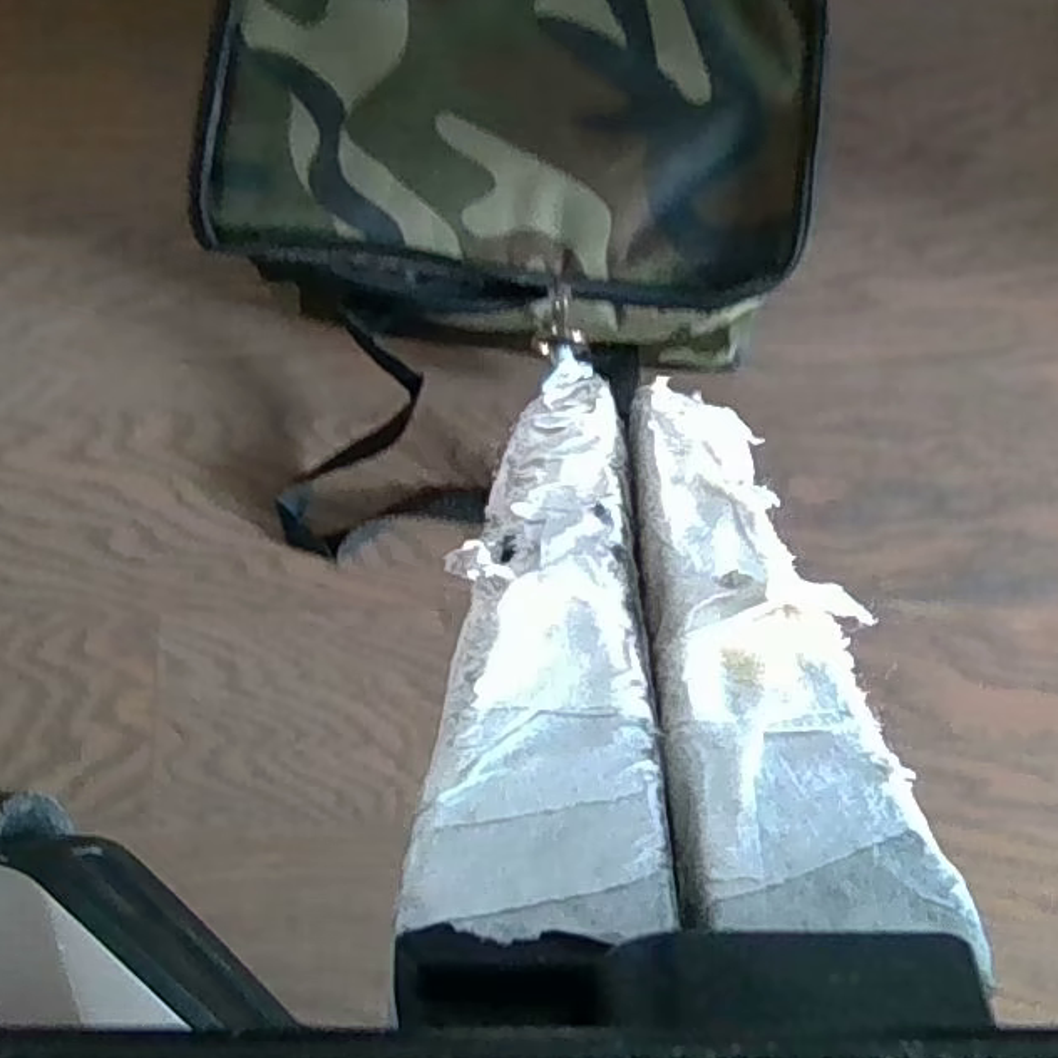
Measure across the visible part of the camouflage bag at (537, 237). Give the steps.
Real span ≈ 30.1 cm
Opposite edges: (192, 229), (807, 244)
Apparent span = √((807 − 192)² + (244 − 229)²) = 615 px
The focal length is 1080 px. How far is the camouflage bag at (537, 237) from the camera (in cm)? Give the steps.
Distance from the camera = focal length × real span ÷ apparent span = 1080 × 30.1 ÷ 615 = 52.9 cm
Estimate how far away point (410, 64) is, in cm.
53.9
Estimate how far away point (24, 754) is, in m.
0.659
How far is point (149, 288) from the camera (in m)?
0.711
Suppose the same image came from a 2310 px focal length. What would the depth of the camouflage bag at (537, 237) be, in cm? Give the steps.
Distance from the camera = focal length × real span ÷ apparent span = 2310 × 30.1 ÷ 615 = 113.1 cm
